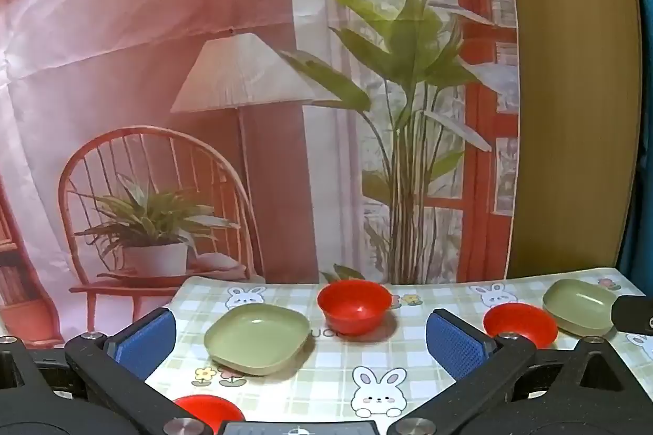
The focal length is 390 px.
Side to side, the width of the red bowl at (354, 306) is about 11.3 cm.
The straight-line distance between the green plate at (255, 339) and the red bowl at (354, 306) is 18.1 cm.
